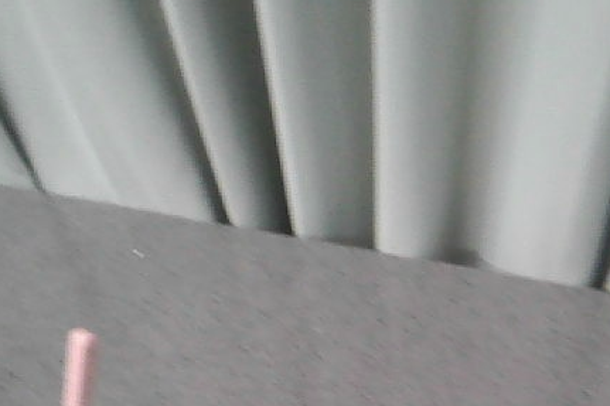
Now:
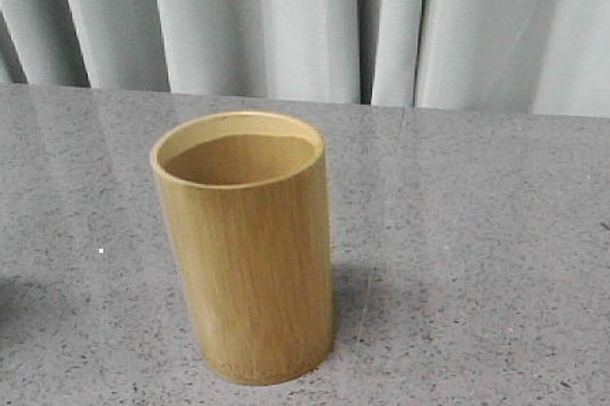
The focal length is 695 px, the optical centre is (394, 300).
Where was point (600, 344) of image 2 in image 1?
out of view
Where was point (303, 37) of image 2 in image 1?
[537, 214]
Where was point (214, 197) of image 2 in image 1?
out of view
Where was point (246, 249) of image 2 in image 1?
out of view
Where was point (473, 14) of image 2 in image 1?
out of view
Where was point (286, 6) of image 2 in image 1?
[522, 180]
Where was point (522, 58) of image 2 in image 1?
out of view
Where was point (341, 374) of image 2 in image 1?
out of view
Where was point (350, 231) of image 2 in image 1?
out of view
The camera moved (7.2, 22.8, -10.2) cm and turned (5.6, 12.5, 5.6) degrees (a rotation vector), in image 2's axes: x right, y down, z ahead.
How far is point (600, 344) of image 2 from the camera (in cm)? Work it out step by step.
Same point in image 1: out of view, so can't triangulate
Depth by eye ≈ 42.2 cm
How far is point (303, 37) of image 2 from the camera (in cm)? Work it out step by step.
Same point in image 1: (537, 214)
Lens distortion: small
Without the rotation = (537, 214) rotated by (-5.6, -12.5, -5.6) degrees = (378, 278)
Shift in y = 278 - 37 = 241 px
Pixels from centre = 278 - 300 = -22 px
Depth = (focal length * move down - pixels from centre * move ahead) / shift = (695 * 22.8 - (-22) * (-10.2)) / 241 = (15846 - 224.4) / 241 = 15621.6 / 241 = 64.8 cm
